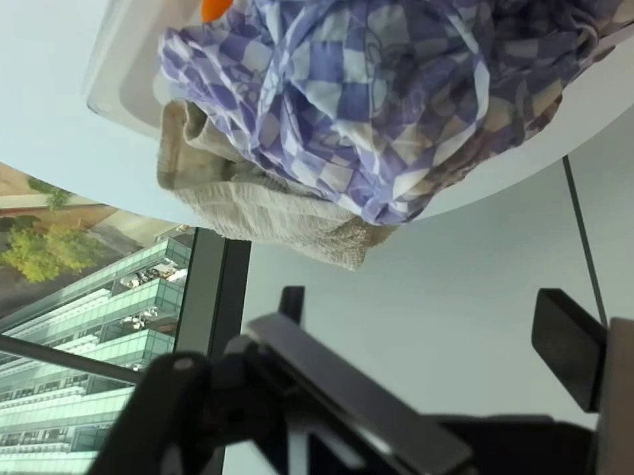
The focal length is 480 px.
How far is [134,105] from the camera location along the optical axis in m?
0.431

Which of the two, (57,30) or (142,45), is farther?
(57,30)

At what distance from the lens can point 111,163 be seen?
0.779 meters

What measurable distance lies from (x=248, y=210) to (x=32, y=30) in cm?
36.6

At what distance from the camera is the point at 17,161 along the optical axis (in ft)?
2.589

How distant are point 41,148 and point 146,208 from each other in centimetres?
20.4

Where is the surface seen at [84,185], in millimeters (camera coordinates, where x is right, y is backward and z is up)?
(-398, -845, 89)

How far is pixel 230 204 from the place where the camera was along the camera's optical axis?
1.309 ft

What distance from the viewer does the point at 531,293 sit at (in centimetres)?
118.4

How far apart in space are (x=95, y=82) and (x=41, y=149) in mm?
418

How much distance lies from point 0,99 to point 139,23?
16.42 inches

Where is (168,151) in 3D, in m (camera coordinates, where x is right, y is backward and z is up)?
(-0.122, -0.401, 0.071)

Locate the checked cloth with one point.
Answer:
(356, 86)

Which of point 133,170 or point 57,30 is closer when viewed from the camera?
point 57,30

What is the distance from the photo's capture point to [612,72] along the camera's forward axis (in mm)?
551

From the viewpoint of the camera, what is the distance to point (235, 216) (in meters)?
0.404

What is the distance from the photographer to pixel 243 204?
1.294 ft
